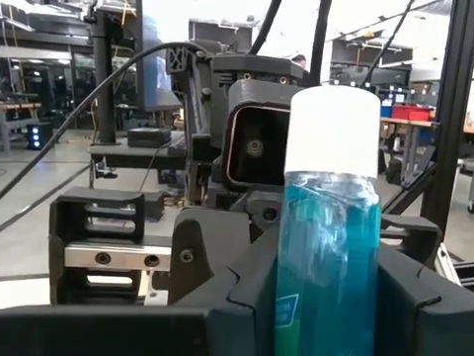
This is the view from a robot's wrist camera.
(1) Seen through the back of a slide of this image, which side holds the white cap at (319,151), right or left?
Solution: left
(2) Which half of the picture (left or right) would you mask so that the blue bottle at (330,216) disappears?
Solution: right
